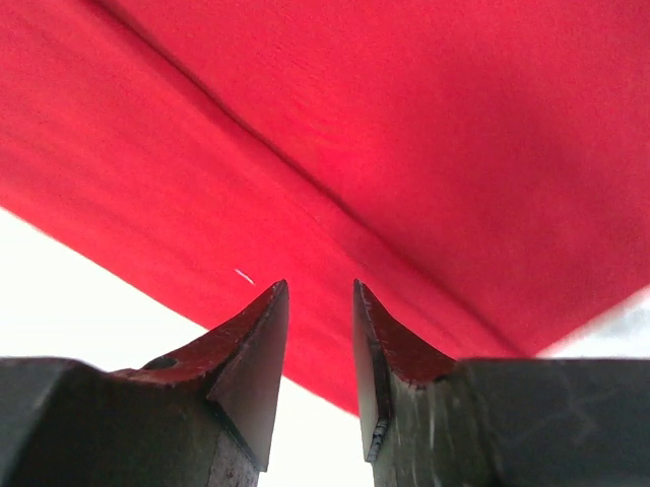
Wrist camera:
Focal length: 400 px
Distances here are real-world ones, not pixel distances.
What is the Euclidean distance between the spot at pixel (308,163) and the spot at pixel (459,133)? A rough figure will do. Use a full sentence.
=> The spot at pixel (459,133) lies at a distance from the spot at pixel (308,163) of about 6 cm.
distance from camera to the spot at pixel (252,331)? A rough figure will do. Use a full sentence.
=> Seen from the camera, the spot at pixel (252,331) lies at a depth of 10 cm.
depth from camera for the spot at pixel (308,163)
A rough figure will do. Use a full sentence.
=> The estimated depth of the spot at pixel (308,163) from the camera is 17 cm.
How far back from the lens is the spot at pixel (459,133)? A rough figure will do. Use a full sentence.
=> Seen from the camera, the spot at pixel (459,133) lies at a depth of 16 cm.
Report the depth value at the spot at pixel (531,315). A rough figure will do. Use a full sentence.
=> The spot at pixel (531,315) lies at roughly 21 cm from the camera.
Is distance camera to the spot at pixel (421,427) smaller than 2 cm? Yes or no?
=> no
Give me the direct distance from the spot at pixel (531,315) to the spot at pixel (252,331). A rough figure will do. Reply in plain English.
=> Straight-line distance, the spot at pixel (531,315) to the spot at pixel (252,331): 17 cm.
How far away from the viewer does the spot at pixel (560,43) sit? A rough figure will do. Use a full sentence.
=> From where the picture was taken, the spot at pixel (560,43) is about 14 cm away.
